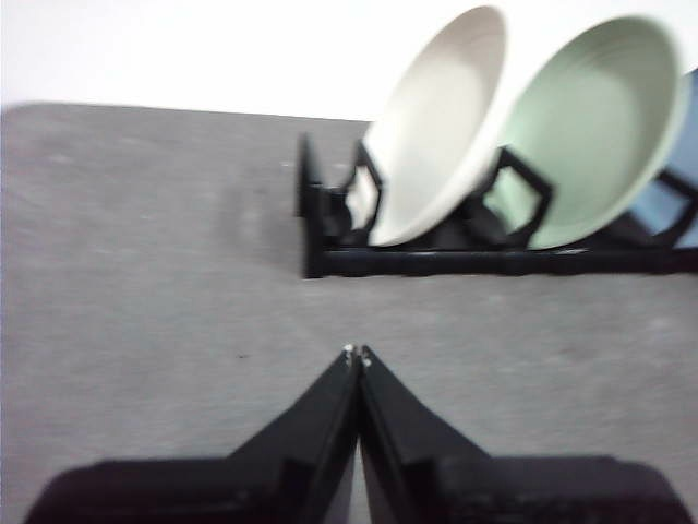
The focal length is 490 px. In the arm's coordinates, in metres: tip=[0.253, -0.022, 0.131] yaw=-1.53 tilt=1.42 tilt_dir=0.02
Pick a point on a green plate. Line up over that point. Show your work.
Green plate: at (594, 121)
Where the gripper would land: below the picture
Offset right in the picture ≈ 0.201 m
Offset up in the picture ≈ 0.323 m
Picture right, in the arm's axes = (cos(yaw), sin(yaw)) = (cos(-1.53), sin(-1.53)) = (0.041, -0.999)
Picture up, in the arm's axes = (-sin(yaw), cos(yaw)) = (0.999, 0.041)
Move = offset right · picture right + offset up · picture up = 0.201 · (0.041, -0.999) + 0.323 · (0.999, 0.041) = (0.331, -0.188) m
Goal = tip + move = (0.253, -0.022) + (0.331, -0.188) = (0.584, -0.210) m
Distance to move = √(0.331² + (-0.188)²) = 0.381 m
Lined up before the move (within 0.02 m)? 0.381 ≥ 0.02, so no
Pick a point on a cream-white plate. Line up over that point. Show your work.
Cream-white plate: at (436, 121)
Where the gripper would land: below the picture
Offset right in the picture ≈ 0.068 m
Offset up in the picture ≈ 0.316 m
Picture right, in the arm's axes = (cos(yaw), sin(yaw)) = (cos(-1.53), sin(-1.53)) = (0.041, -0.999)
Picture up, in the arm's axes = (-sin(yaw), cos(yaw)) = (0.999, 0.041)
Move = offset right · picture right + offset up · picture up = 0.068 · (0.041, -0.999) + 0.316 · (0.999, 0.041) = (0.318, -0.055) m
Goal = tip + move = (0.253, -0.022) + (0.318, -0.055) = (0.571, -0.077) m
Distance to move = √(0.318² + (-0.055)²) = 0.323 m
Lined up before the move (within 0.02 m)? 0.323 ≥ 0.02, so no
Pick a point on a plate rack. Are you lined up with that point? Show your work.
Plate rack: at (436, 261)
Where the gripper would land: below the picture
Offset right in the picture ≈ 0.076 m
Offset up in the picture ≈ 0.247 m
Picture right, in the arm's axes = (cos(yaw), sin(yaw)) = (cos(-1.53), sin(-1.53)) = (0.041, -0.999)
Picture up, in the arm's axes = (-sin(yaw), cos(yaw)) = (0.999, 0.041)
Move = offset right · picture right + offset up · picture up = 0.076 · (0.041, -0.999) + 0.247 · (0.999, 0.041) = (0.250, -0.066) m
Goal = tip + move = (0.253, -0.022) + (0.250, -0.066) = (0.503, -0.088) m
Distance to move = √(0.250² + (-0.066)²) = 0.259 m
Lined up (within 0.02 m)? 0.259 ≥ 0.02, so no
